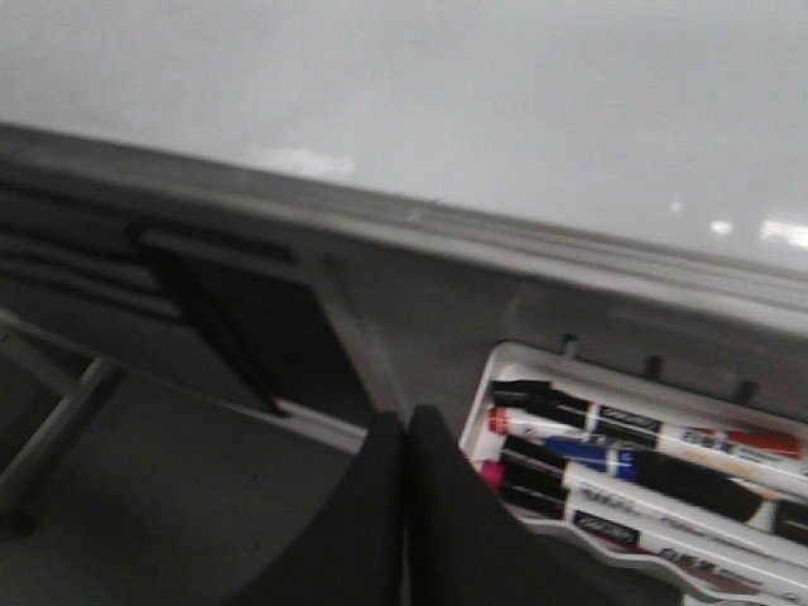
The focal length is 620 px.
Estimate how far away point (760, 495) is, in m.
0.285
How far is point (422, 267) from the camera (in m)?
0.227
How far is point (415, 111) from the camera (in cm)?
20.9
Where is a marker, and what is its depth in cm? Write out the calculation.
Pixel: (722, 564)
Opposite edges: (638, 552), (650, 519)
Span in the image = √((650 − 638)² + (552 − 519)²) = 35 px
True span ≈ 1.5 cm
Depth = focal length × true span / span in the image = 620 × 1.5 / 35 = 26.6 cm
